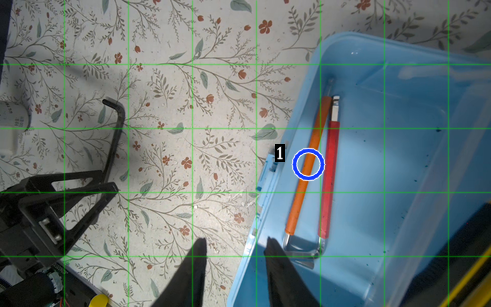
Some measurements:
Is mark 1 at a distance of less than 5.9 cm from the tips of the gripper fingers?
No
